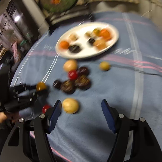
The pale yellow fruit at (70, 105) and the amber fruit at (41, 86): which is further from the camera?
the amber fruit

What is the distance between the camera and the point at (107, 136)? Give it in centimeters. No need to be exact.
about 13 centimeters

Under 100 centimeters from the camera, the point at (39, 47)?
yes

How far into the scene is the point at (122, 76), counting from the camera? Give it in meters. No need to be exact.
about 0.18 meters

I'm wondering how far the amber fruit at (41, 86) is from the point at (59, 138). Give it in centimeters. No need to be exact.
about 17 centimeters

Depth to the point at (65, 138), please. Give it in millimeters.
about 152 millimeters

